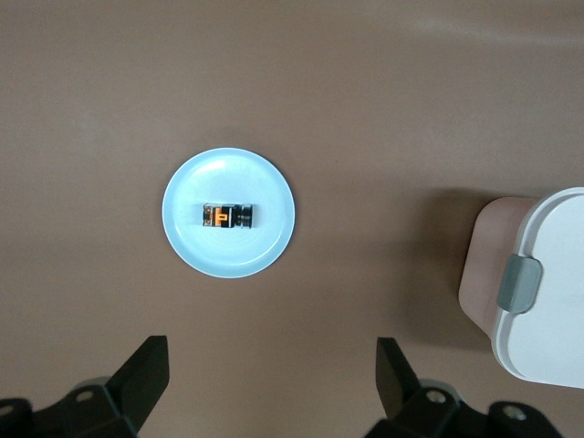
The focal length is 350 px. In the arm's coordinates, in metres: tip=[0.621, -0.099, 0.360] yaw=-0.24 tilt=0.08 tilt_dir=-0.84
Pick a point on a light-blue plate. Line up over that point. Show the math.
Light-blue plate: at (225, 175)
Where the gripper would land: (271, 233)
Offset right in the image ≈ -0.063 m
Offset up in the image ≈ 0.084 m
Image right, in the arm's axes = (cos(yaw), sin(yaw)) = (cos(-0.24), sin(-0.24)) = (0.971, -0.238)
Image up, in the arm's axes = (-sin(yaw), cos(yaw)) = (0.238, 0.971)
Move = offset right * image right + offset up * image up = -0.063 * (0.971, -0.238) + 0.084 * (0.238, 0.971) = (-0.041, 0.097) m
Target = tip + move = (0.621, -0.099) + (-0.041, 0.097) = (0.580, -0.002) m
Length of the move = sqrt((-0.041)^2 + 0.097^2) = 0.105 m
Lined up already (within 0.02 m)? 0.105 >= 0.02, so no
